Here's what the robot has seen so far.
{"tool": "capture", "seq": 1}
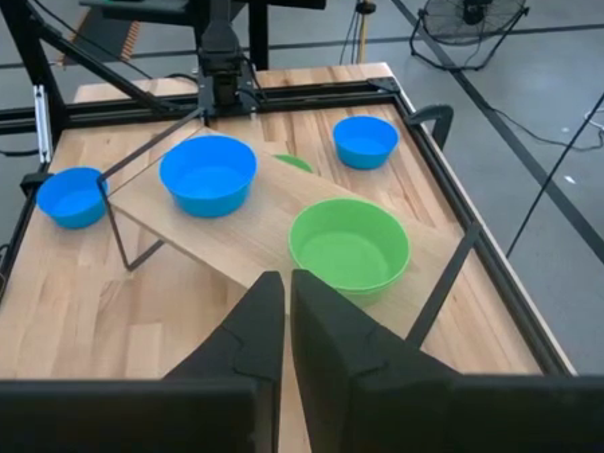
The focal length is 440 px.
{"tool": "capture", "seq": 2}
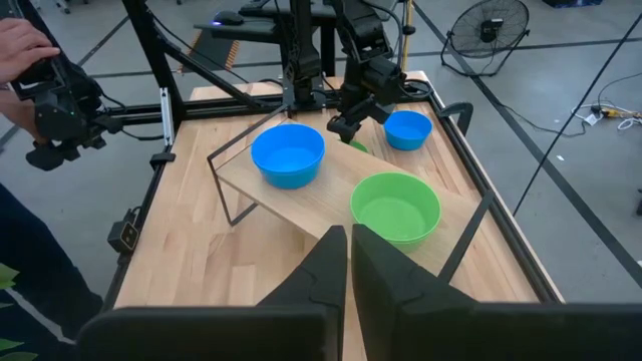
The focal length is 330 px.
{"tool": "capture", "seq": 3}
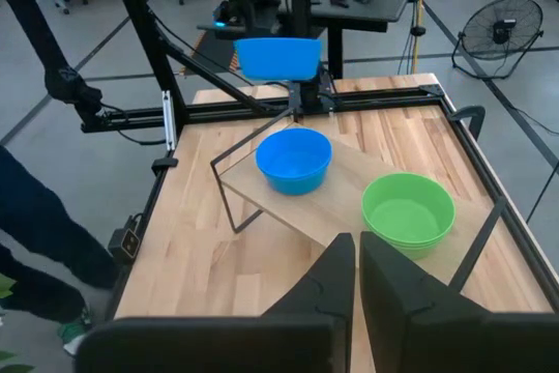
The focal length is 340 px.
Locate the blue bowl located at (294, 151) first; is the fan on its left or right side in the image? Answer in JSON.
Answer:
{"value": "right"}
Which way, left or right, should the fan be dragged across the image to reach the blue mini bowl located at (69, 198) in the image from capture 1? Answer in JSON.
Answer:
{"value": "left"}
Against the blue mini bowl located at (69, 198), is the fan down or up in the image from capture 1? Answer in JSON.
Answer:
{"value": "up"}
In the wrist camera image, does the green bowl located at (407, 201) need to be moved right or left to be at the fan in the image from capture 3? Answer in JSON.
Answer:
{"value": "right"}
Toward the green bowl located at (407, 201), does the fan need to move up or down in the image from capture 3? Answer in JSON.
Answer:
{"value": "down"}
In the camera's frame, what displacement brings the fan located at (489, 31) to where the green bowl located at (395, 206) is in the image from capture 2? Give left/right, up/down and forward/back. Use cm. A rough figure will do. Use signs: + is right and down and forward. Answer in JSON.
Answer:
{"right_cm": -124, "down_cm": 123, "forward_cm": -208}
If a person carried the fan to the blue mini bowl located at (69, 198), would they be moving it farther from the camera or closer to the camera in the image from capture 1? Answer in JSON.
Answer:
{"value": "closer"}
